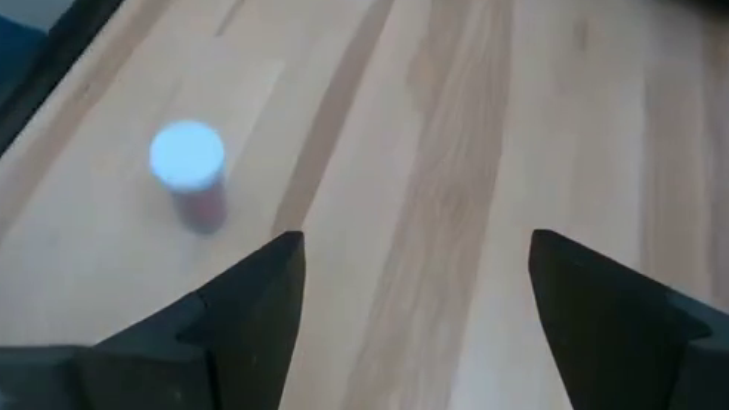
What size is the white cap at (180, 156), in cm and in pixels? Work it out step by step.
Actual size ≈ 2.6 cm
Edges: (150, 156), (224, 156)
Apparent size = 224 - 150 = 74 px
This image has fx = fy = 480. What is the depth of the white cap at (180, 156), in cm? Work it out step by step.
Distance = focal length × actual size / apparent size = 480 × 2.6 / 74 = 16.9 cm
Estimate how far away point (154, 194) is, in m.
0.23
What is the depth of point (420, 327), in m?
0.23
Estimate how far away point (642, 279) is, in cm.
7.5
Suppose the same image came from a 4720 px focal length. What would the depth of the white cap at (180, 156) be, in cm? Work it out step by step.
Distance = focal length × actual size / apparent size = 4720 × 2.6 / 74 = 165.8 cm
